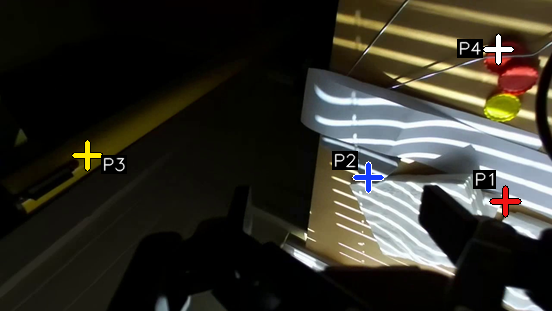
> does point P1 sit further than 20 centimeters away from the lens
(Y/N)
Y
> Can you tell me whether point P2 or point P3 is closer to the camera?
Point P2, it seems.
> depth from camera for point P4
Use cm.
It's about 30.6 centimeters away.
